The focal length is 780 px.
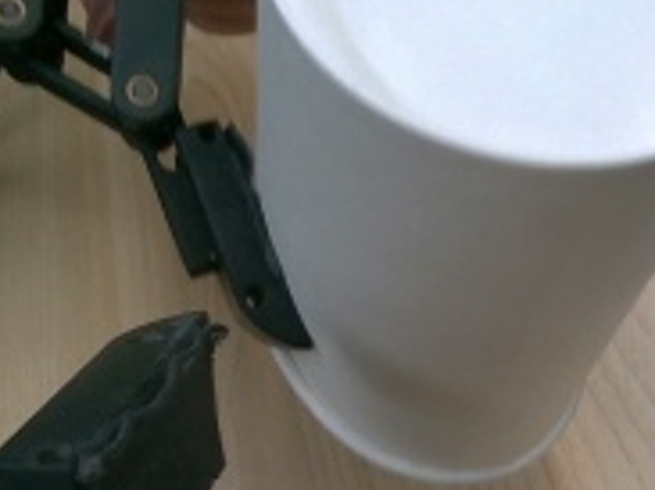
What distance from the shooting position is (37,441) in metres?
0.070

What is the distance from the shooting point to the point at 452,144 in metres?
0.095

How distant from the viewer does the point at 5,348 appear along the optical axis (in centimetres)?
31.3

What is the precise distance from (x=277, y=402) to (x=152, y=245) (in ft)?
0.324

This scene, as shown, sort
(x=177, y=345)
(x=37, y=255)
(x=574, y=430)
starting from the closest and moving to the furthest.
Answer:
(x=177, y=345)
(x=574, y=430)
(x=37, y=255)

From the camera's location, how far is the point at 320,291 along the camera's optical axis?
138 mm

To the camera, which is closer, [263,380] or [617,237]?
[617,237]

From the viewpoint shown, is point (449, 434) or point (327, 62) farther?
point (449, 434)

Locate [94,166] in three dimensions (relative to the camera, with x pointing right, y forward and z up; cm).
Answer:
(-10.1, 36.3, 3.4)

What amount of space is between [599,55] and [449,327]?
0.047 metres

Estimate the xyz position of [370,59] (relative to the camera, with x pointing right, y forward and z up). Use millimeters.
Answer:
(6, 102, 24)

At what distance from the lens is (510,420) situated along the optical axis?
0.148 m

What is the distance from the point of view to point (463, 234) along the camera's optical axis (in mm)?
105

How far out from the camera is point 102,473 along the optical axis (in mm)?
67

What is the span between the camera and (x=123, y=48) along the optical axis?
14.5 cm

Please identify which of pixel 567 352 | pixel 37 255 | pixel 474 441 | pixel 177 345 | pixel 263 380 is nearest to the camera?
pixel 177 345

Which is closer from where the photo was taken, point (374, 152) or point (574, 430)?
point (374, 152)

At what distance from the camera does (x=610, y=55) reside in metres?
0.101

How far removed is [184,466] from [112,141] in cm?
30.4

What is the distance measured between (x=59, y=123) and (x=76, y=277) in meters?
0.102

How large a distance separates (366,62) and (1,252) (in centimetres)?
28.7

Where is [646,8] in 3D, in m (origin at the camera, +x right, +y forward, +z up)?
(0.043, 0.103, 0.032)

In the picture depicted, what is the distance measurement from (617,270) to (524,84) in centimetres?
3.3
